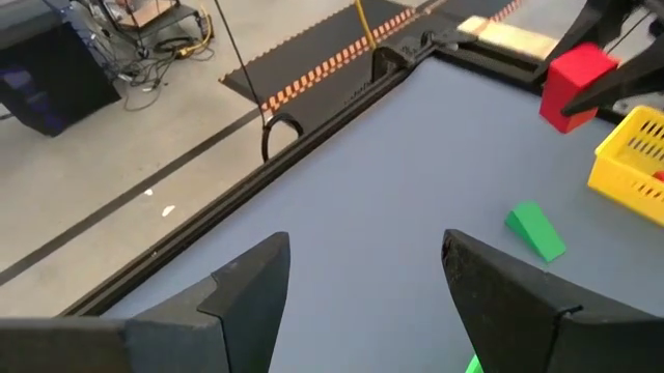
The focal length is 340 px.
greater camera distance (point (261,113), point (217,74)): point (217,74)
